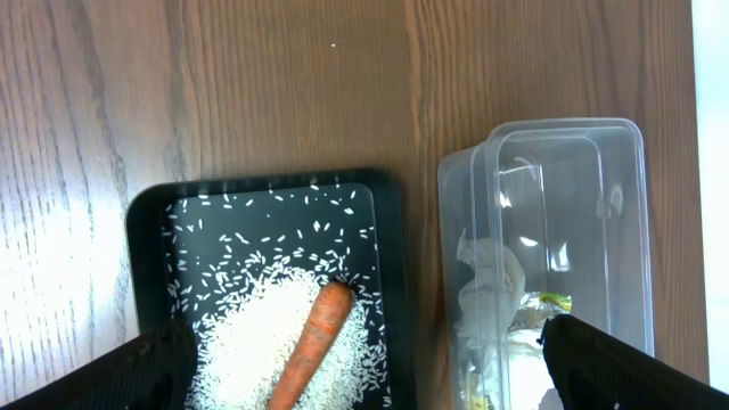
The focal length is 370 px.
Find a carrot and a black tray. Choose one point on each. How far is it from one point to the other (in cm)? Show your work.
Carrot: pixel (313, 349), depth: about 28.4 cm
Black tray: pixel (149, 228), depth: about 26.2 cm
Offset across the image: about 14.8 cm
Depth offset = 28.4 - 26.2 = 2.2 cm
Distance = sqrt(offset across the image^2 + depth offset^2) = sqrt(14.8^2 + 2.2^2) = 15.0 cm
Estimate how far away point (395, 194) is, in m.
0.299
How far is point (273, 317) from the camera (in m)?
0.297
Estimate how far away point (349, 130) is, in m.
0.313
